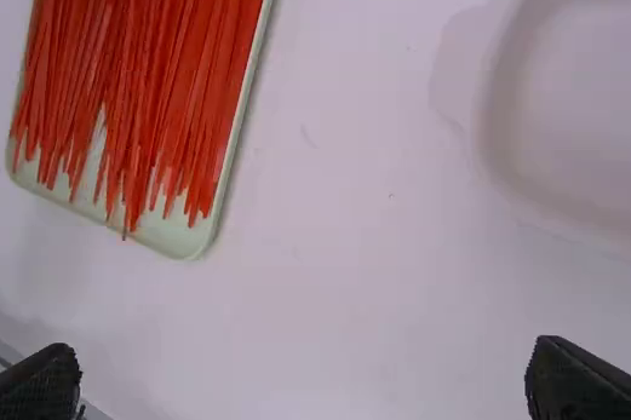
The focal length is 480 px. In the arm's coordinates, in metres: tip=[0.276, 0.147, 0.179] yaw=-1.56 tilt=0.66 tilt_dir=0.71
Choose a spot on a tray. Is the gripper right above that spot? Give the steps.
Tray: at (173, 240)
Spot straight below the gripper: (467, 260)
Gap right in the image: about -0.227 m
Gap up in the image: about 0.008 m
Image right, in the arm's axes = (cos(yaw), sin(yaw)) = (cos(-1.56), sin(-1.56)) = (0.011, -1.000)
Image up, in the arm's axes = (-sin(yaw), cos(yaw)) = (1.000, 0.011)
Move = gap right * image right + gap up * image up = -0.227 * (0.011, -1.000) + 0.008 * (1.000, 0.011) = (0.006, 0.227) m
New position = tip + move = (0.276, 0.147) + (0.006, 0.227) = (0.282, 0.374) m
Length of the move = sqrt(0.006^2 + 0.227^2) = 0.227 m
Lined up (within 0.02 m)? 0.227 >= 0.02, so no
